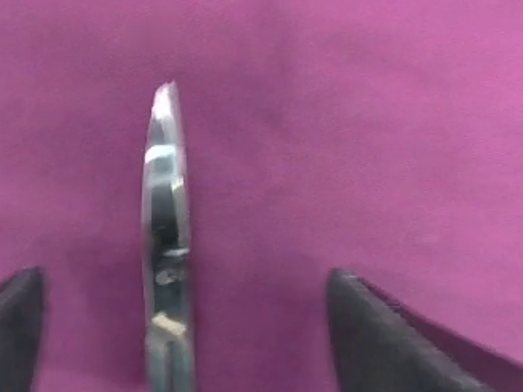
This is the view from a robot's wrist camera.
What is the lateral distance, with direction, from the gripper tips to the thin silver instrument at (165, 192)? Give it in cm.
left: 0.5
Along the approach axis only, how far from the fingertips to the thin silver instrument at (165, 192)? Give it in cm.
2.3
